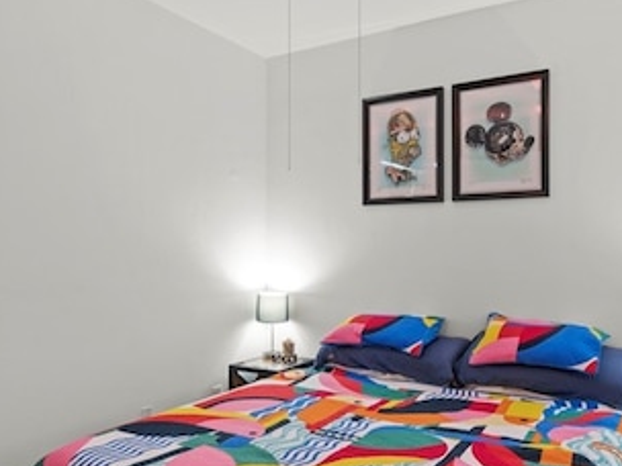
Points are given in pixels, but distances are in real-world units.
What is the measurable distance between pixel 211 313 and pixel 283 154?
4.16 ft

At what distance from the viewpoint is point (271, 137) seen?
4.17 meters

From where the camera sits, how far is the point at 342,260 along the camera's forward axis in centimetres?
376

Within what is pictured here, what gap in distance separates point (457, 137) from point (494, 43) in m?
0.57

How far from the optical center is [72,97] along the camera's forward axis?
2.96 metres

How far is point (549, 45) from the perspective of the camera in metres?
3.01

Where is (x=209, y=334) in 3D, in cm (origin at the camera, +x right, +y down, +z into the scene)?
(-65, 68, 368)

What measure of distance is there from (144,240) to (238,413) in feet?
4.54

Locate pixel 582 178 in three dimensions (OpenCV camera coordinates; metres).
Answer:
(1.48, -0.29, 2.88)

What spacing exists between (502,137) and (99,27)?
7.51ft

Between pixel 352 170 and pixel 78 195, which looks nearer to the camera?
pixel 78 195

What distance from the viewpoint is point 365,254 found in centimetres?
365

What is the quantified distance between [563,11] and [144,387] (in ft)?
10.4

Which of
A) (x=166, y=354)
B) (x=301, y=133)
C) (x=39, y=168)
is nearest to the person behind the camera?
(x=39, y=168)

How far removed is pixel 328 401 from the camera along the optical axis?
248 cm

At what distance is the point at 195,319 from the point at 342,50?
80.8 inches

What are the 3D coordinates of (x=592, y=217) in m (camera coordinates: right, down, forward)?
(1.52, -0.08, 2.84)

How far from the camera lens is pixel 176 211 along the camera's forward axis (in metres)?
3.51

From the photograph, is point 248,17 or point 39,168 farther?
point 248,17

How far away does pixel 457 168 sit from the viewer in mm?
3283

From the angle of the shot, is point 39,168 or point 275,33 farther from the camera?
point 275,33

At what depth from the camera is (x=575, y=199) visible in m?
2.89

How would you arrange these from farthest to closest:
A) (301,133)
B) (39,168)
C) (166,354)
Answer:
(301,133), (166,354), (39,168)
